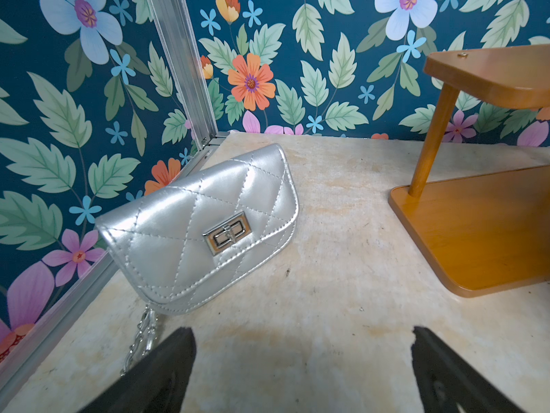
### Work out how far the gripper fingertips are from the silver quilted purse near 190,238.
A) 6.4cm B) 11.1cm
B)

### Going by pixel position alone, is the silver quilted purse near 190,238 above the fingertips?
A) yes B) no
A)

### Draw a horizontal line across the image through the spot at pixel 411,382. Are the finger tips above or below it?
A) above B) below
A)

